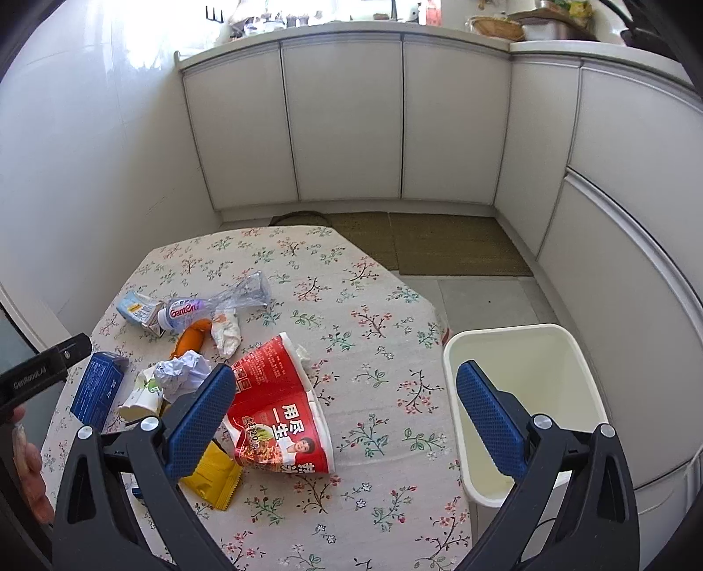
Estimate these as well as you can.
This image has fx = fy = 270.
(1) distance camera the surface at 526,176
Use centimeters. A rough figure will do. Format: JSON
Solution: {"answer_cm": 71}
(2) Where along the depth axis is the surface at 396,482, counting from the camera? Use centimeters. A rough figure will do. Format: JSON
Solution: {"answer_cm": 21}
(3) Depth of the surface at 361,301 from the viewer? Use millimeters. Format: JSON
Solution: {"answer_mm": 396}
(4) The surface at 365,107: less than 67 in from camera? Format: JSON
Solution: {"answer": true}
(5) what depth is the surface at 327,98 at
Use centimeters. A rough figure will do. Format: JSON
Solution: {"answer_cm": 75}
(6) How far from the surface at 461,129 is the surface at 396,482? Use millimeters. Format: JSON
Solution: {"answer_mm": 1029}
